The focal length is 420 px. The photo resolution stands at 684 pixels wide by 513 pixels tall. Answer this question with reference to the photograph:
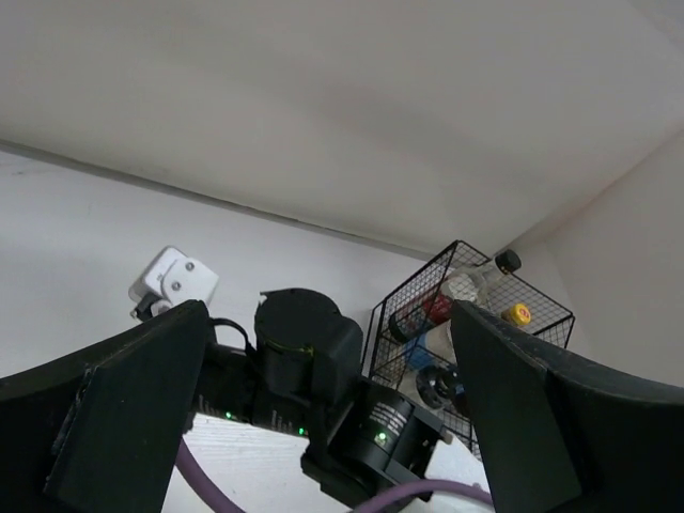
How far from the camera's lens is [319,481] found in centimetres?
28.7

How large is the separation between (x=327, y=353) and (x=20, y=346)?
16.73 inches

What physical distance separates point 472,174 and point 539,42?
25.6 cm

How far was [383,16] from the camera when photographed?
51.1 centimetres

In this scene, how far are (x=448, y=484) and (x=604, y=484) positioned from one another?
0.791 ft

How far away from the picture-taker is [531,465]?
0.274 feet

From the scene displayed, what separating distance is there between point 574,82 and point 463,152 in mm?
191

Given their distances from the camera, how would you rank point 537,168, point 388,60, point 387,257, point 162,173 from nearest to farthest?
1. point 388,60
2. point 162,173
3. point 537,168
4. point 387,257

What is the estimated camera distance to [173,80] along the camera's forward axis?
55.0 cm

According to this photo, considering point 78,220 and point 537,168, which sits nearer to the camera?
point 78,220

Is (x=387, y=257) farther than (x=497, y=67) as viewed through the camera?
Yes

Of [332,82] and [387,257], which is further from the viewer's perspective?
[387,257]

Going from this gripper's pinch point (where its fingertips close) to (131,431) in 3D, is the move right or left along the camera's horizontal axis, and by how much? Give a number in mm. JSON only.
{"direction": "left", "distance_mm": 43}

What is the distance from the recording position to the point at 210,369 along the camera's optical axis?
1.033 feet

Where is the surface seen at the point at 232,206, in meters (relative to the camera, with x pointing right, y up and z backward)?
(-0.200, 0.099, -0.742)

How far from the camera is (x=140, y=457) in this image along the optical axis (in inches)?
3.84

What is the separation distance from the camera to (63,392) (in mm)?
72

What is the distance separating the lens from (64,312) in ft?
1.690

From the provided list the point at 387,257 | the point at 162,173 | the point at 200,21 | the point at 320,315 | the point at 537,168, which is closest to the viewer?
the point at 320,315

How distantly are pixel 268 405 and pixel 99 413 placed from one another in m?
0.235

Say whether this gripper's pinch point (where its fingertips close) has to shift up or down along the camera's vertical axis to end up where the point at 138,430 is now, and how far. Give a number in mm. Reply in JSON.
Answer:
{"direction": "down", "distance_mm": 23}

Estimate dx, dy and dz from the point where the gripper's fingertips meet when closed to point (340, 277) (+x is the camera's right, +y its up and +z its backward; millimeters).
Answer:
(-3, -11, -638)

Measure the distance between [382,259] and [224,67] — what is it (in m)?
0.474

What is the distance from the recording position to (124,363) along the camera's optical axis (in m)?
0.091

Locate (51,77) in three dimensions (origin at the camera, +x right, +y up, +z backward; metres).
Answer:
(-0.374, 0.236, -0.527)

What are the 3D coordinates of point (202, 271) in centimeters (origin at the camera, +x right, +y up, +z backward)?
(-10.0, -0.7, -29.3)

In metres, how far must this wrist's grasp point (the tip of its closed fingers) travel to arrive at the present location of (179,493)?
0.452
